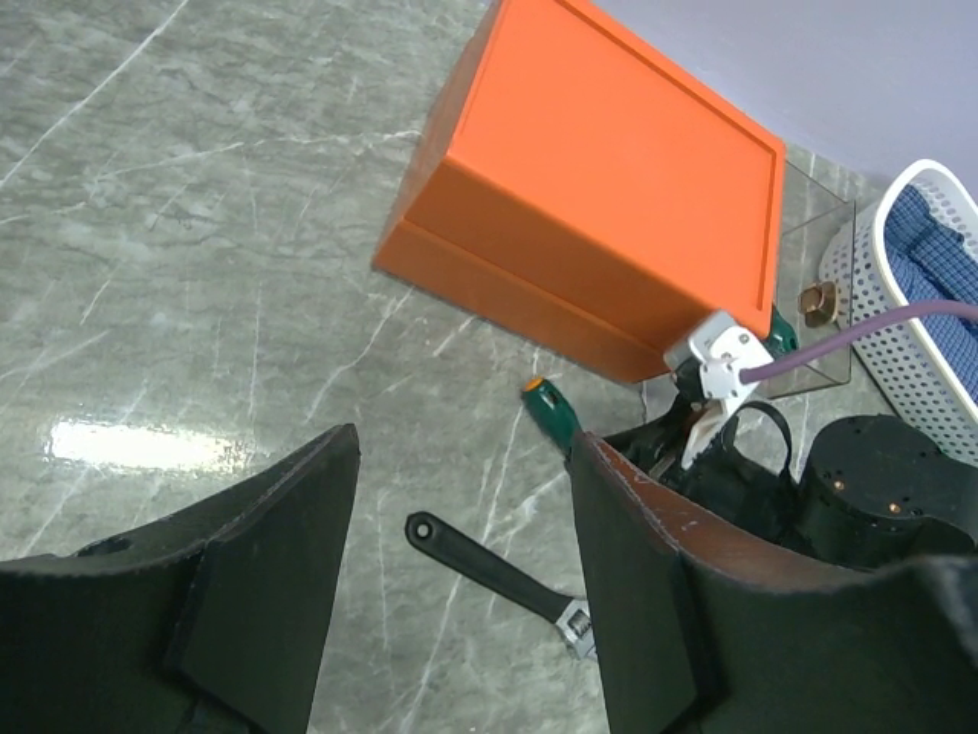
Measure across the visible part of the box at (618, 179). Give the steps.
Physical size: about 21.4 cm
Endpoints: (541, 345), (673, 63)
Size in pixels = sqrt((673 - 541)^2 + (345 - 63)^2) = 311 px
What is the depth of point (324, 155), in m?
0.434
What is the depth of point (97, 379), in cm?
33.9
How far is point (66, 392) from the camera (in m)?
0.332
